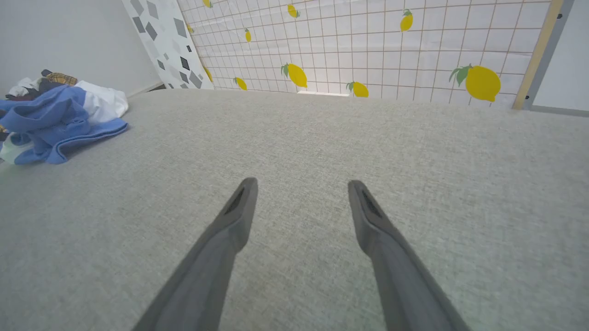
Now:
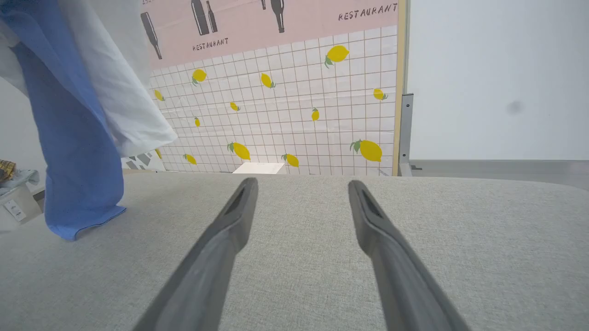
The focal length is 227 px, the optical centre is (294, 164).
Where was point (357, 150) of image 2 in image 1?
[460, 80]
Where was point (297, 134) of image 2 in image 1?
[373, 53]
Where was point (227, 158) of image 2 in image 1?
[280, 85]
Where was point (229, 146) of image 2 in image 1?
[283, 68]
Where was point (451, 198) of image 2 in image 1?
out of view
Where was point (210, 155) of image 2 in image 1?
[262, 79]
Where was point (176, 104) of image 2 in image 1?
[225, 12]
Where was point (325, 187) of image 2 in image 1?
[447, 120]
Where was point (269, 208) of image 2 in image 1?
[333, 147]
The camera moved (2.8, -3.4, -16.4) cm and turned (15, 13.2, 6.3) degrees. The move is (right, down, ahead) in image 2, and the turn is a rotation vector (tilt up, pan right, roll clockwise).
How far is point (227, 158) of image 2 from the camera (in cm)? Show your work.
Same point in image 1: (280, 85)
Lens distortion: small
With the camera's turn undone = (280, 85) rotated by (-15, -13.2, -6.3) degrees = (222, 150)
Disparity in y = 150 - 158 = -8 px, too small to triangulate
Depth by eye ≈ 113.0 cm
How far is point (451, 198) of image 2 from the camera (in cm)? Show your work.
Same point in image 1: out of view, so can't triangulate
Depth by eye ≈ 31.4 cm
